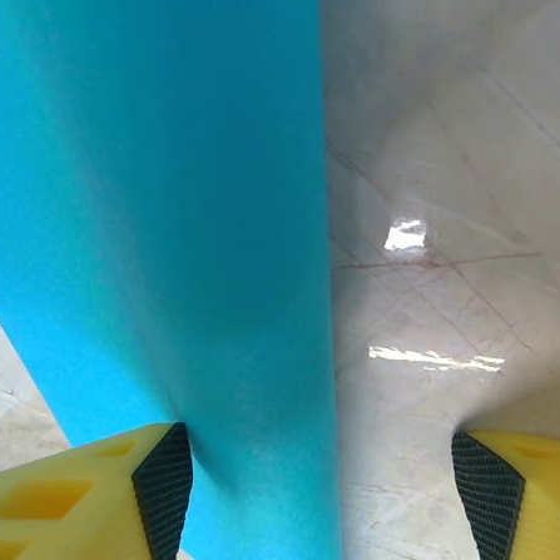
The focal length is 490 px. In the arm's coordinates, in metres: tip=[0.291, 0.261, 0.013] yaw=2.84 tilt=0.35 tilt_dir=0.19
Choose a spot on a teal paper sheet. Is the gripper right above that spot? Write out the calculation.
Teal paper sheet: pixel (127, 178)
Going straight down, the gripper lands at: (333, 429)
Error right in the picture: about -0.031 m
Error up in the picture: about 0.051 m
Picture right, in the arm's axes = (cos(yaw), sin(yaw)) = (cos(2.84), sin(2.84)) = (-0.955, 0.297)
Picture up, in the arm's axes = (-sin(yaw), cos(yaw)) = (-0.297, -0.955)
Move = error right * picture right + error up * picture up = -0.031 * (-0.955, 0.297) + 0.051 * (-0.297, -0.955) = (0.014, -0.058) m
Goal = tip + move = (0.291, 0.261) + (0.014, -0.058) = (0.305, 0.203) m
Length of the move = sqrt(0.014^2 + (-0.058)^2) = 0.060 m
Lined up (within 0.02 m)? 0.060 >= 0.02, so no
